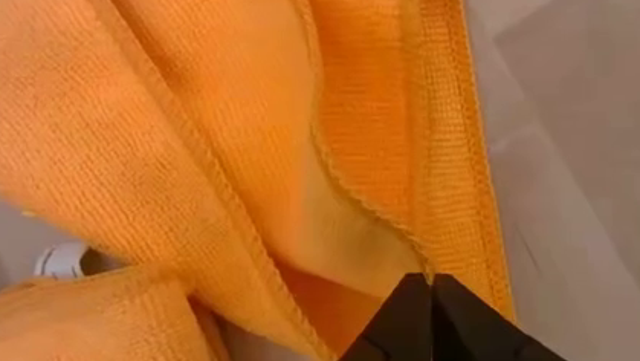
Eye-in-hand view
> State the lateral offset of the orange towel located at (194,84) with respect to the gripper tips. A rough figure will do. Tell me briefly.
Best guess: 3 inches left.
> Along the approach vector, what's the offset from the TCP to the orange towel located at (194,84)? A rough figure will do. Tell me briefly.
That'd be 2 inches.
